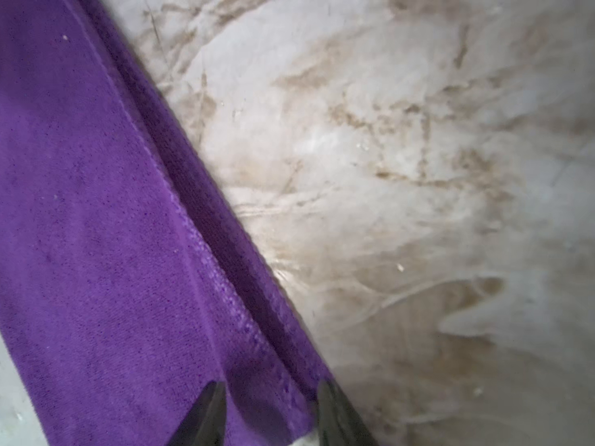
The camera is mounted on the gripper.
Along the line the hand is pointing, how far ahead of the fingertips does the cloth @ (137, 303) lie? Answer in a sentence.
The remaining forward travel before the fingers are even with the cloth @ (137, 303) is 0.032 meters.
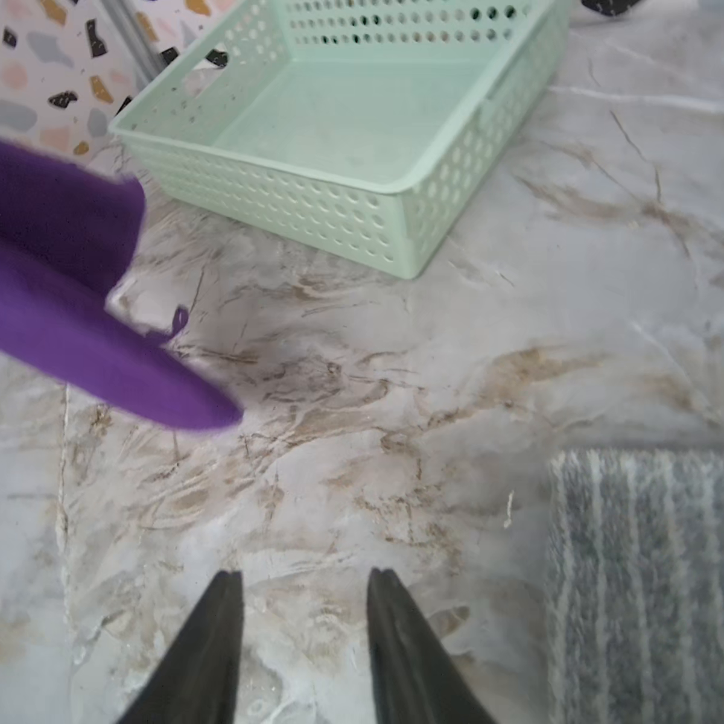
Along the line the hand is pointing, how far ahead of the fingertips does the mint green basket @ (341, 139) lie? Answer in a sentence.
The remaining forward travel before the fingers are even with the mint green basket @ (341, 139) is 0.372 meters.
